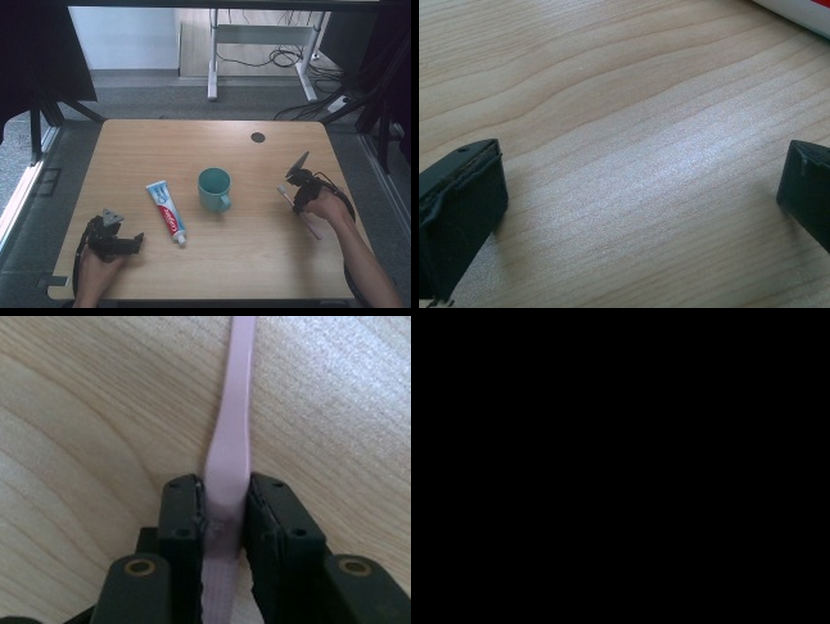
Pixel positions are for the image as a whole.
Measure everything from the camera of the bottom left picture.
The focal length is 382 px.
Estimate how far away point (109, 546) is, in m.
0.12
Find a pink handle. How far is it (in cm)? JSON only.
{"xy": [231, 432], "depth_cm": 9.8}
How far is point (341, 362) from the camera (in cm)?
9.7
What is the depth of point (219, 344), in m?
0.10
